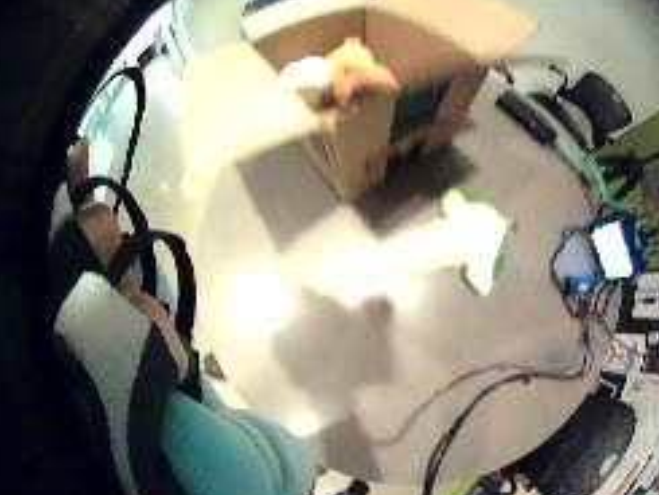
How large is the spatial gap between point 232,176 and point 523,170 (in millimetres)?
555

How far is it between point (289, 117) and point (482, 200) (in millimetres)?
314

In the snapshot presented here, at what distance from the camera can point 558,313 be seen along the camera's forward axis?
21.6cm

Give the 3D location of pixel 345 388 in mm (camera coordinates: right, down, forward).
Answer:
(10, 190, 260)

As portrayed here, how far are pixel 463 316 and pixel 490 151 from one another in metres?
0.309

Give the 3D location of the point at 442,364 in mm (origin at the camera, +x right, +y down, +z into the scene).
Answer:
(145, 163, 244)

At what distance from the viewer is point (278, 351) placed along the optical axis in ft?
0.955

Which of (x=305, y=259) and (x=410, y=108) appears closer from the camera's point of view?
(x=410, y=108)

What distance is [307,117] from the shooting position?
137 millimetres

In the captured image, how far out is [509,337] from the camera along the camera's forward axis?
0.757 feet

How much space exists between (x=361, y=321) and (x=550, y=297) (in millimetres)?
325

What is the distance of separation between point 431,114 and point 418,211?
0.142 m

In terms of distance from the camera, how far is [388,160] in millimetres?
266

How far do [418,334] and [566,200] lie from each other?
42.0 cm

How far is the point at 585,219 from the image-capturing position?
0.233m

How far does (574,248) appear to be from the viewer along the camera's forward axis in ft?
0.753

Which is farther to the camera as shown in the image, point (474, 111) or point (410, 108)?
point (474, 111)

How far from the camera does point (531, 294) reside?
238 mm

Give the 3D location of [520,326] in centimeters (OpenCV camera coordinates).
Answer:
(28.3, 12.6, 23.0)

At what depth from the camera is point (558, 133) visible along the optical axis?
10.10 inches
